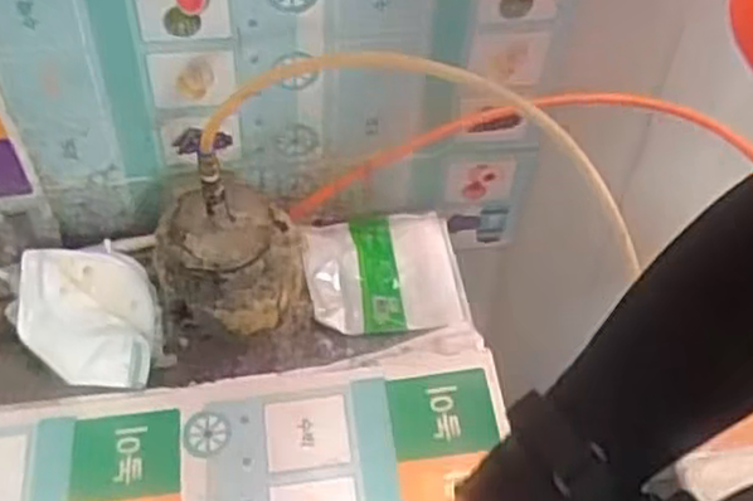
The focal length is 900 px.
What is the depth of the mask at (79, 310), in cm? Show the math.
Endpoints: (15, 319), (161, 319)
True size: about 12.6 cm
Apparent size = 161 - 15 = 146 px
Depth = focal length * true size / apparent size = 900 * 12.6 / 146 = 77.7 cm
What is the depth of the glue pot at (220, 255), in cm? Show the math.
Endpoints: (213, 152), (213, 322)
True size: about 14.0 cm
Apparent size = 322 - 152 = 170 px
Depth = focal length * true size / apparent size = 900 * 14.0 / 170 = 74.1 cm
